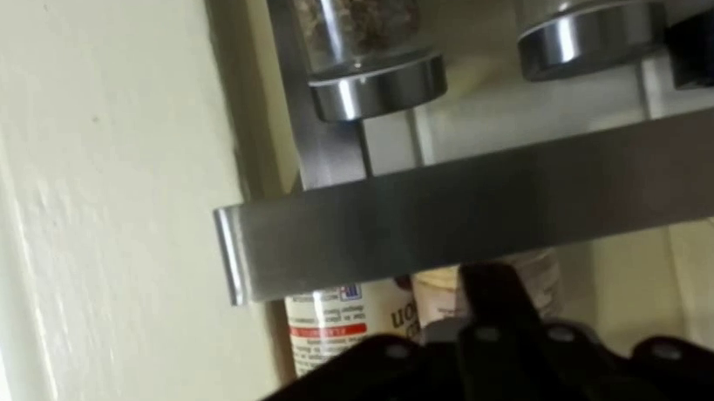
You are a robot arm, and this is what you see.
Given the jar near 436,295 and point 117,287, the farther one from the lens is point 117,287.
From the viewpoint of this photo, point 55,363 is 0.227 m away.
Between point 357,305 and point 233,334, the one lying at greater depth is point 233,334.
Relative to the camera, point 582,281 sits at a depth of 0.229 m.
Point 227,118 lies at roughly 0.221 m from the camera.
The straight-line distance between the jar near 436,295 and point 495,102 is 0.086 m.
